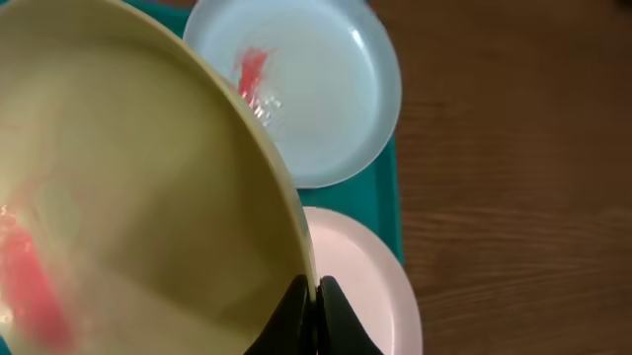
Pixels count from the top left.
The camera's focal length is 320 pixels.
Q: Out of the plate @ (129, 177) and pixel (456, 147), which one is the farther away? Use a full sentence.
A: Ranking the plate @ (129, 177) and pixel (456, 147) by depth, the farther comes out as pixel (456, 147).
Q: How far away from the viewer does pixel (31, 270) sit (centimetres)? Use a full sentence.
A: Along the camera's viewing axis, pixel (31, 270) is 13.7 centimetres out.
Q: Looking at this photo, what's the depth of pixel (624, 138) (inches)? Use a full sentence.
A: From where the picture was taken, pixel (624, 138) is about 18.7 inches away.
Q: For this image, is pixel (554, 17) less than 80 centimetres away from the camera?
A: Yes
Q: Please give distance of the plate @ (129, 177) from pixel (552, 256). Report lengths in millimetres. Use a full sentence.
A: distance from the plate @ (129, 177) to pixel (552, 256) is roughly 437 millimetres
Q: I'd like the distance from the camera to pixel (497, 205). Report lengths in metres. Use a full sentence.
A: Seen from the camera, pixel (497, 205) lies at a depth of 0.354 metres.
